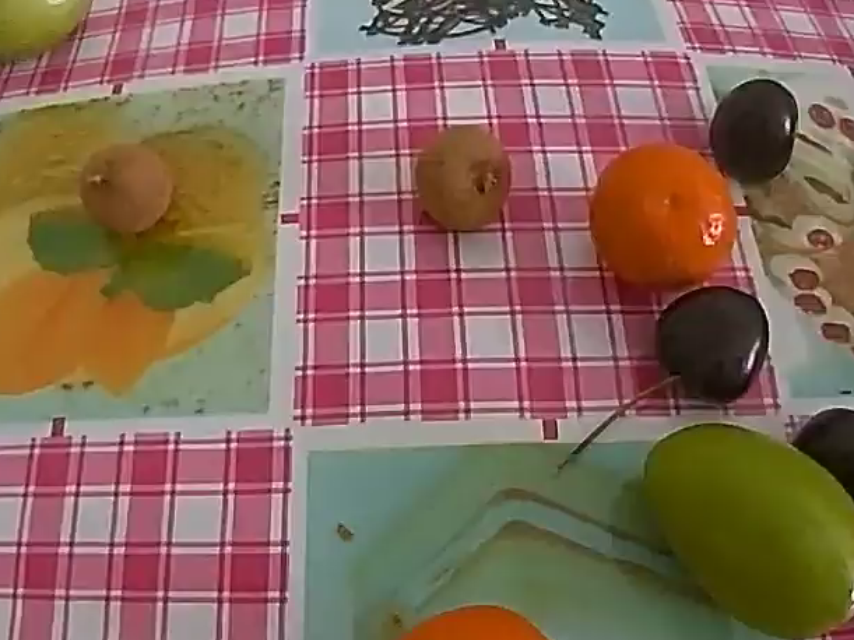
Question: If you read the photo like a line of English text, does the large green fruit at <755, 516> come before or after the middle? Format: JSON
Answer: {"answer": "after"}

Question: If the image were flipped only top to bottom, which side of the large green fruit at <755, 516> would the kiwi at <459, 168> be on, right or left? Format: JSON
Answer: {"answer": "left"}

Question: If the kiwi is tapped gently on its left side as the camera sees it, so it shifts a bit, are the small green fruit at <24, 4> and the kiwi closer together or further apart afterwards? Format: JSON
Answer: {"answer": "further apart"}

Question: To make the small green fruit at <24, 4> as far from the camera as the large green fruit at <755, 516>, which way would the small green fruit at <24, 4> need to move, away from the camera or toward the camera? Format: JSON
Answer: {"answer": "toward the camera"}

